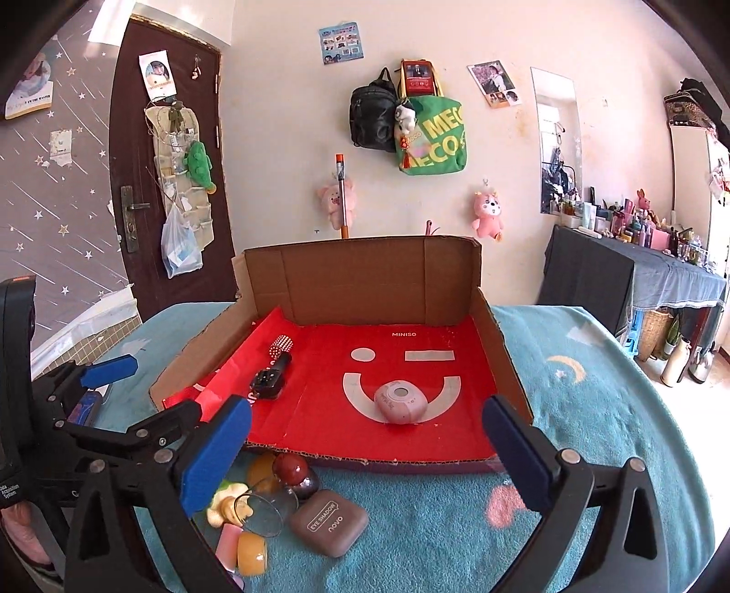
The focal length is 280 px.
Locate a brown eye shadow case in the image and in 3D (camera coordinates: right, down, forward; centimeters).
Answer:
(328, 520), at (-2.7, 14.5, 16.0)

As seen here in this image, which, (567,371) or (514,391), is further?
(567,371)

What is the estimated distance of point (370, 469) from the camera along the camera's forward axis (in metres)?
0.198

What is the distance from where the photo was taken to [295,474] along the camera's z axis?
6.72 inches

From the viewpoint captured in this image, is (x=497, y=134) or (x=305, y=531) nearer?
(x=305, y=531)

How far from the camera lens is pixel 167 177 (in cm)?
84.6

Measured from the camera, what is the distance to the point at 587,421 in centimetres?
21.4

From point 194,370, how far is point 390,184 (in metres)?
1.252

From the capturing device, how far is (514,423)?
81 mm

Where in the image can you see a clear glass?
(265,506)

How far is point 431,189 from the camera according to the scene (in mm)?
1254

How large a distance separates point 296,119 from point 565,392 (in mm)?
1523

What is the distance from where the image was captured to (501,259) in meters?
1.375

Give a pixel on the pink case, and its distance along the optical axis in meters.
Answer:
(401, 401), 0.252 meters

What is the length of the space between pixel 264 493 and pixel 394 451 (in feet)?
0.394

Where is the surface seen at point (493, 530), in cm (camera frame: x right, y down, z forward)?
(9.5, 16.0, 14.7)

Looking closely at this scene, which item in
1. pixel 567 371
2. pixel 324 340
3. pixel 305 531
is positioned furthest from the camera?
pixel 324 340

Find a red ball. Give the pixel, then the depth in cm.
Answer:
(291, 467), 17.2 cm

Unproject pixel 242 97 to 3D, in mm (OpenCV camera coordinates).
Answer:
(-682, -1211, 1074)

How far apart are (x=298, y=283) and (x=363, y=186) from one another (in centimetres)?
105.1

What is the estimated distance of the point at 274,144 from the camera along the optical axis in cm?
120.8

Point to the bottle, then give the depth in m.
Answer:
(272, 380), 0.298 m
